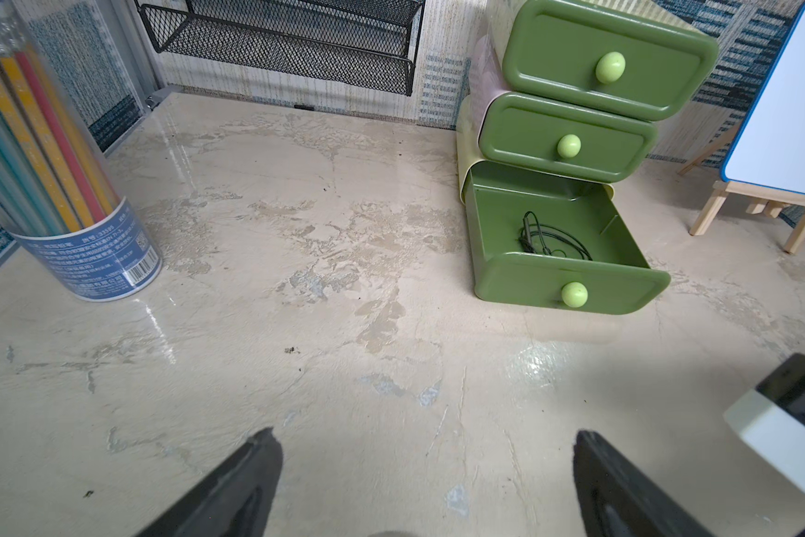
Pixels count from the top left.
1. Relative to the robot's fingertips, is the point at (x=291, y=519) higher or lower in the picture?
lower
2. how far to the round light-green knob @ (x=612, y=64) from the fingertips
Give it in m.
0.332 m
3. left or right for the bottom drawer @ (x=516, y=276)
right
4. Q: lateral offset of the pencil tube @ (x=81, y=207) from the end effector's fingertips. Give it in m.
left 0.238 m
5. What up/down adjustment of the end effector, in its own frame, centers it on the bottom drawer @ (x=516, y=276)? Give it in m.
down 0.054 m
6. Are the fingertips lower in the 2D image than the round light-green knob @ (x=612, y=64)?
yes
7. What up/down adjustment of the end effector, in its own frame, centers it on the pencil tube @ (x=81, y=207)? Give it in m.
up 0.028 m
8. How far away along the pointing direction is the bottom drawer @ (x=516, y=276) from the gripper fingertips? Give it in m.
0.205 m
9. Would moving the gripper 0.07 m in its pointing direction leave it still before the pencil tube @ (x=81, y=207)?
yes
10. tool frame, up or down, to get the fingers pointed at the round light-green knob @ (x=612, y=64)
up
